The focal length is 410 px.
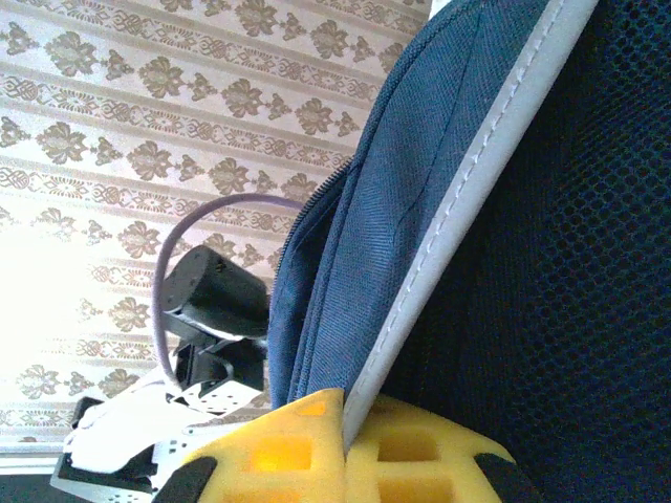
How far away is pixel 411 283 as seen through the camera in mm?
72

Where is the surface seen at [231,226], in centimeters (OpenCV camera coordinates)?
(-20.2, -4.6, 77.0)

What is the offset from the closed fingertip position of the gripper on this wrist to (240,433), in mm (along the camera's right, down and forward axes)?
(-18, -4, -23)

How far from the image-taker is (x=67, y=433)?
0.76 meters

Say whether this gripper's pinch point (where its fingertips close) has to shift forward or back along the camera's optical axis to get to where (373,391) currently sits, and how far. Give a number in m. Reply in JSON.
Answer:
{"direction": "back", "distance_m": 0.018}

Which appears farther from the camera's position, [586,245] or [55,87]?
[55,87]

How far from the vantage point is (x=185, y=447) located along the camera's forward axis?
19.57 inches

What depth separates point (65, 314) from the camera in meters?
0.72

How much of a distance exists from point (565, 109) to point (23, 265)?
83.5 centimetres

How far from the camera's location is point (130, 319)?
751mm

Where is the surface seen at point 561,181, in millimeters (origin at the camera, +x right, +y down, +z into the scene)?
(50, -16, 91)

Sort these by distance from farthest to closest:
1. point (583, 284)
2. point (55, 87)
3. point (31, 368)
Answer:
point (31, 368)
point (55, 87)
point (583, 284)

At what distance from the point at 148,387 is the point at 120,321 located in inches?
16.59

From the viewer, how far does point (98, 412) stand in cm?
43.3

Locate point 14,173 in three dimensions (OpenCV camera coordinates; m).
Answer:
(-0.526, -0.126, 0.655)

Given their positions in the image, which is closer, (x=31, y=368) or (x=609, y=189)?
(x=609, y=189)

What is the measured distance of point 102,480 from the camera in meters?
0.44

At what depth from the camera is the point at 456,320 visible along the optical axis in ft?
0.31

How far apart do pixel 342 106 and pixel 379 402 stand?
76.7cm

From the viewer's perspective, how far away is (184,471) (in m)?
0.06

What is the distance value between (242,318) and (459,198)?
0.835ft

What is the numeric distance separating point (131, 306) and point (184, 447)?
1.130 ft

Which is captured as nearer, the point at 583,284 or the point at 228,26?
the point at 583,284

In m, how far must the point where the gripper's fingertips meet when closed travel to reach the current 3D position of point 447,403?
0.02

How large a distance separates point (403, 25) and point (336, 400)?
85.2cm

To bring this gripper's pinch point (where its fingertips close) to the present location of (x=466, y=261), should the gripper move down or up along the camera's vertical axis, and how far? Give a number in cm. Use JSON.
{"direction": "up", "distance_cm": 3.3}

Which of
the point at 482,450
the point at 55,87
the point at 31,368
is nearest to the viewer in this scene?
the point at 482,450
